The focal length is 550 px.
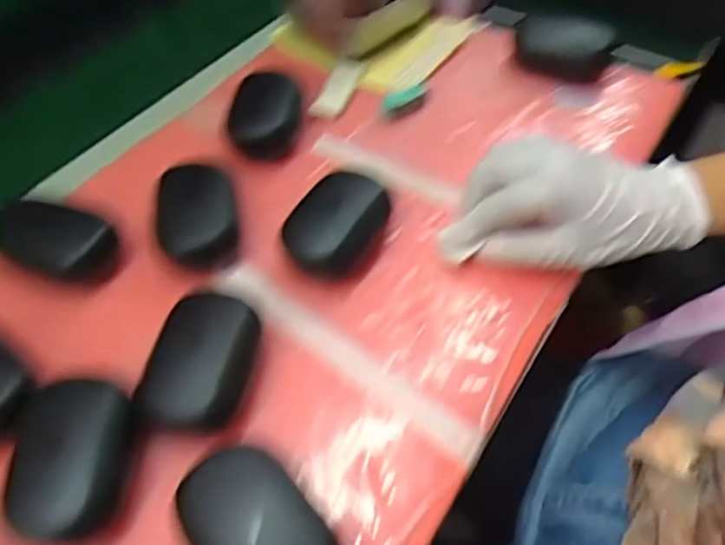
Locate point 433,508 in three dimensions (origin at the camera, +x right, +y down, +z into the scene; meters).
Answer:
(0.036, 0.119, 0.279)

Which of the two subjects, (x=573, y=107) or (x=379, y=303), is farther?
(x=573, y=107)

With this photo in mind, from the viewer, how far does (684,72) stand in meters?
0.492

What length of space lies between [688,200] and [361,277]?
199mm

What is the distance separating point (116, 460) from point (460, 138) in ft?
1.084

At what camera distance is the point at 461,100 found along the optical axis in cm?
45.3

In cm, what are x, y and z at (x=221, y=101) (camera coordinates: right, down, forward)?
(-11.2, -13.6, 44.1)

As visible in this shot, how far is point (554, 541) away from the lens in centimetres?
34.2

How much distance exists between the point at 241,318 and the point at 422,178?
177 mm

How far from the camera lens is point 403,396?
1.032 ft

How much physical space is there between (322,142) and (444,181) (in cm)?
10.0

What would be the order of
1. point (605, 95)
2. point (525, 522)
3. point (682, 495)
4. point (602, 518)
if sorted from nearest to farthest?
point (682, 495) → point (602, 518) → point (525, 522) → point (605, 95)

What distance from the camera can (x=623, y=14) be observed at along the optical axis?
484mm

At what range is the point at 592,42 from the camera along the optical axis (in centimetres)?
48.9

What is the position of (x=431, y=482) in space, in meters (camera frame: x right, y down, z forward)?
(0.036, 0.108, 0.286)

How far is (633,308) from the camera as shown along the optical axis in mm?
588

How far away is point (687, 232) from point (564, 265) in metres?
0.073

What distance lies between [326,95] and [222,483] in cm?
32.0

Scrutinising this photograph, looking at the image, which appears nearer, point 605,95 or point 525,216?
point 525,216

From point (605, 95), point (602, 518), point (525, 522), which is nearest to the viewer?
point (602, 518)

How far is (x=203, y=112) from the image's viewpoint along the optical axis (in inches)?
17.54

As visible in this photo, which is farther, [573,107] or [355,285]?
[573,107]

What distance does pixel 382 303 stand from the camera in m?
0.351
